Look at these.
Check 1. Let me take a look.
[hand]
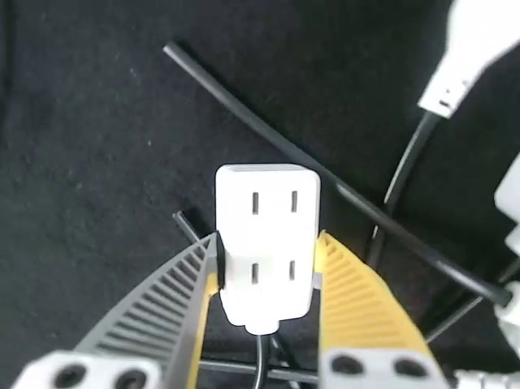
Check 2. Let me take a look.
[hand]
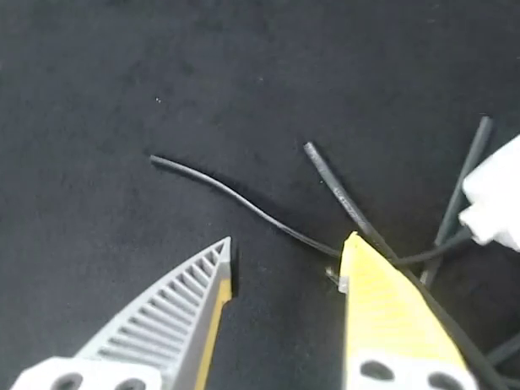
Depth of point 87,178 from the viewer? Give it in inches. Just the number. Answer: 6.5
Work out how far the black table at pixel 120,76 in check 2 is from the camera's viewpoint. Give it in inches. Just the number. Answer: 6.5
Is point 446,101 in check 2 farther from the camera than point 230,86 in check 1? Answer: Yep.
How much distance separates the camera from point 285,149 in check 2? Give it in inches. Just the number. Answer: 6.1
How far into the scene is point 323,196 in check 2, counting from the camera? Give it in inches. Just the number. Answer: 6.0
